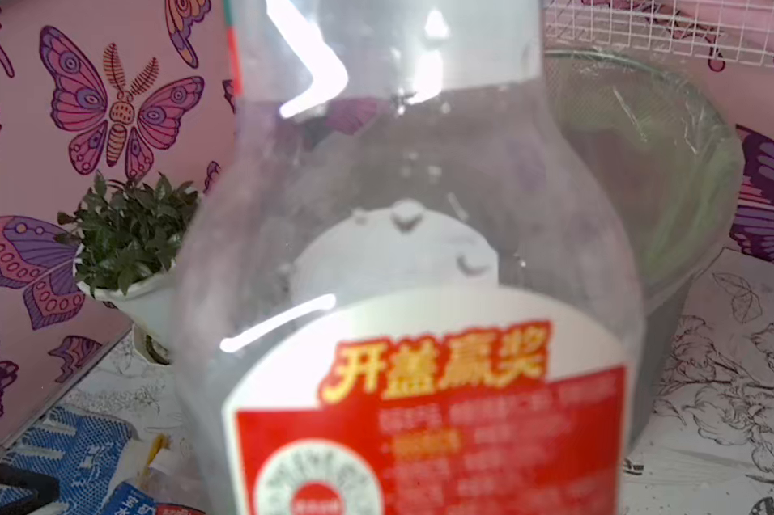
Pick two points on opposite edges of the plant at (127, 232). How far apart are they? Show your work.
True size ≈ 12.0 cm
Endpoints: (125, 293), (129, 182)
Apparent size = √((129 − 125)² + (293 − 182)²) = 111 px
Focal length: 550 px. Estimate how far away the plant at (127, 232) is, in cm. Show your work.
Depth = focal length × true size / apparent size = 550 × 12.0 / 111 = 59.5 cm
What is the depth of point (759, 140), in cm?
53.9
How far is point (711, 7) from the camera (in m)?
0.33
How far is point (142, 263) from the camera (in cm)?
56.9
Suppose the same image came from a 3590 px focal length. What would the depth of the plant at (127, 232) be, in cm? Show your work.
Depth = focal length × true size / apparent size = 3590 × 12.0 / 111 = 388.1 cm
